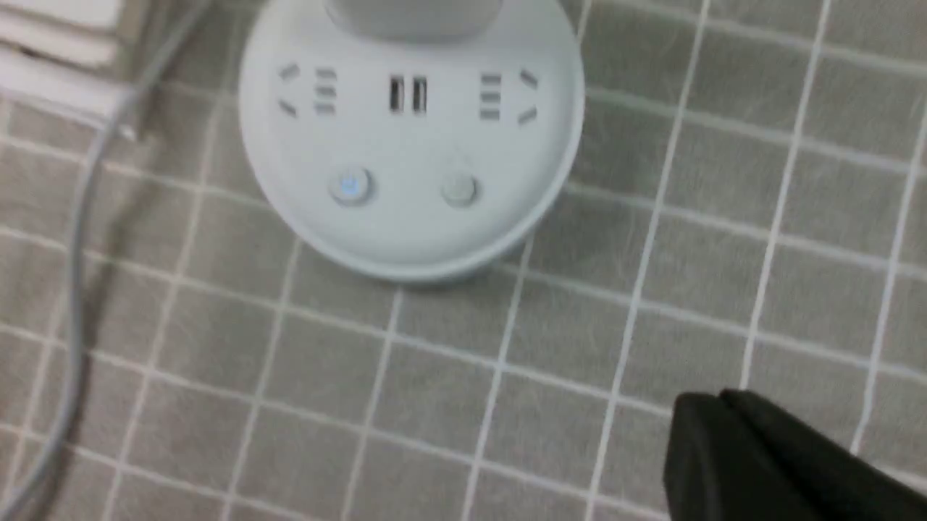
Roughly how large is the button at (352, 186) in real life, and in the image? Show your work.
True span ≈ 1.5 cm
Opposite edges: (329, 186), (369, 186)
Apparent span = 369 − 329 = 40 px
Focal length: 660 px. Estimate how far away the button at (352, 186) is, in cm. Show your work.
Distance = focal length × true span ÷ apparent span = 660 × 1.5 ÷ 40 = 24.8 cm
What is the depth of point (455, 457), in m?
0.271
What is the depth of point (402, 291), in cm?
27.8
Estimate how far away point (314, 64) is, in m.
0.253
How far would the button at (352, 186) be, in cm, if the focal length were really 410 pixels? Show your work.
Distance = focal length × true span ÷ apparent span = 410 × 1.5 ÷ 40 = 15.4 cm
